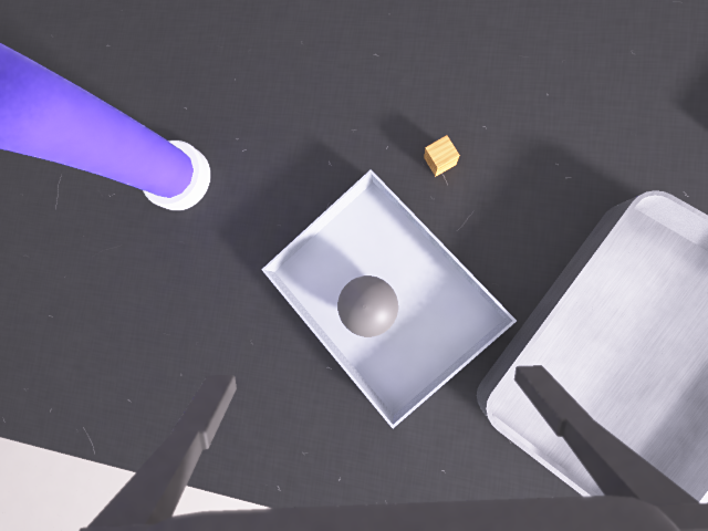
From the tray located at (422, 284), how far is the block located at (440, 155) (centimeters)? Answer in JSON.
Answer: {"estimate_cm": 14.9}
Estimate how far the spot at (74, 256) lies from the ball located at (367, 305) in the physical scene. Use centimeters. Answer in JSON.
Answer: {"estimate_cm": 42.9}
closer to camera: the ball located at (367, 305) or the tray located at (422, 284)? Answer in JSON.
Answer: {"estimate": "ball"}
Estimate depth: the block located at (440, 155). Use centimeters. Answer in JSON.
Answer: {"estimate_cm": 38.4}
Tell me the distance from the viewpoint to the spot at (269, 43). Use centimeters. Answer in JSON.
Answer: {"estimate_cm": 46.1}
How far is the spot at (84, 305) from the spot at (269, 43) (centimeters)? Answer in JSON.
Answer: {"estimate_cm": 43.7}
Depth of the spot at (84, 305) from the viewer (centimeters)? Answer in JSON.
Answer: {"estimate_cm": 46.4}
